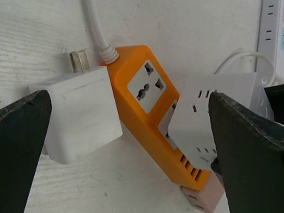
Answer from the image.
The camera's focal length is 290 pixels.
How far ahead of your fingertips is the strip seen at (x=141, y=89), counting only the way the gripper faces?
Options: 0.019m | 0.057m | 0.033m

0.057m

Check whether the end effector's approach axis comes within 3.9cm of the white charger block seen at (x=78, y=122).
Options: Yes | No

No

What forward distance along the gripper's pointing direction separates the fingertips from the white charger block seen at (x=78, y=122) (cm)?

1.5cm

